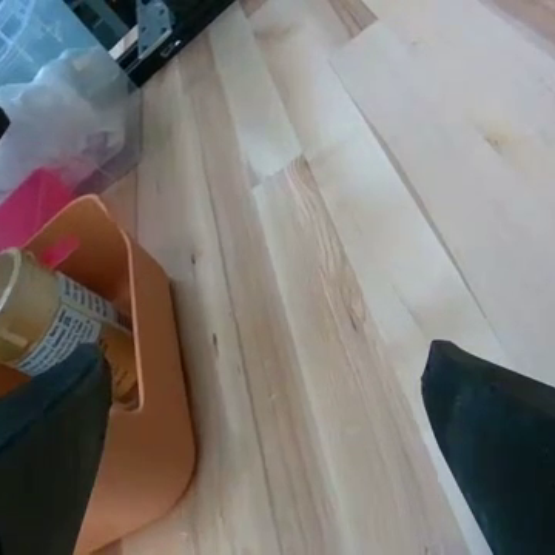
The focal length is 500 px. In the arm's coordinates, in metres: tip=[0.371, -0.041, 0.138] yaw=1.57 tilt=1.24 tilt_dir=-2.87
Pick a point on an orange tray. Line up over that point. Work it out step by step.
Orange tray: at (148, 449)
Going straight down, the gripper lands at: (465, 529)
Error right in the picture ≈ -0.116 m
Error up in the picture ≈ 0.048 m
Picture right, in the arm's axes = (cos(yaw), sin(yaw)) = (cos(1.57), sin(1.57)) = (0.001, 1.000)
Picture up, in the arm's axes = (-sin(yaw), cos(yaw)) = (-1.000, 0.001)
Move = error right × picture right + error up × picture up = -0.116 × (0.001, 1.000) + 0.048 × (-1.000, 0.001) = (-0.048, -0.116) m
Target = tip + move = (0.371, -0.041) + (-0.048, -0.116) = (0.323, -0.157) m
Distance to move = √((-0.048)² + (-0.116)²) = 0.126 m
Lined up already (within 0.02 m)? 0.126 ≥ 0.02, so no
